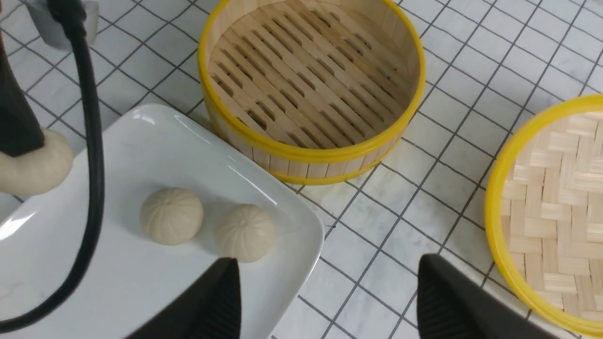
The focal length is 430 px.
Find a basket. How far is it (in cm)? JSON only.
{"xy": [313, 64], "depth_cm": 45.4}
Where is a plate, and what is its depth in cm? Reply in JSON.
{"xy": [164, 153], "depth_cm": 42.1}
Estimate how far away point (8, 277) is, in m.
0.362
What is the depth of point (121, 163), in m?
0.415
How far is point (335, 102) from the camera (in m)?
0.437
